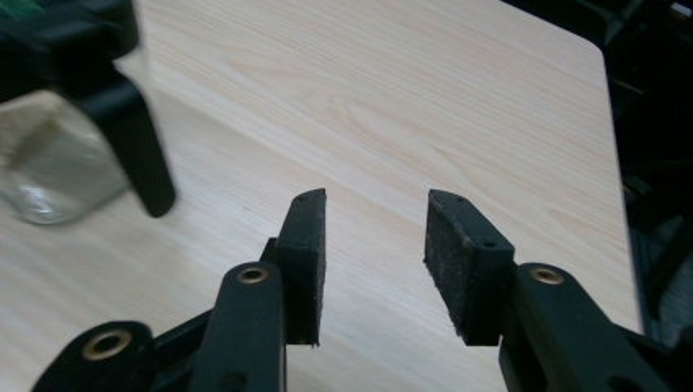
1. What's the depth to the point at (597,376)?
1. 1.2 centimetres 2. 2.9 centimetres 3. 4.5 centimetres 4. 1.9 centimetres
3
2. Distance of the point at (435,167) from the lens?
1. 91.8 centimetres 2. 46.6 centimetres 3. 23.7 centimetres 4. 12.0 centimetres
3
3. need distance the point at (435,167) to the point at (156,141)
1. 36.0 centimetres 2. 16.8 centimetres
2
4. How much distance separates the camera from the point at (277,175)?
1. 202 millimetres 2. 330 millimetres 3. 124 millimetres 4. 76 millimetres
1
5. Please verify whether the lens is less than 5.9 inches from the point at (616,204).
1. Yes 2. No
2
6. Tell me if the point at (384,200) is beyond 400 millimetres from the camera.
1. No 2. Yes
1
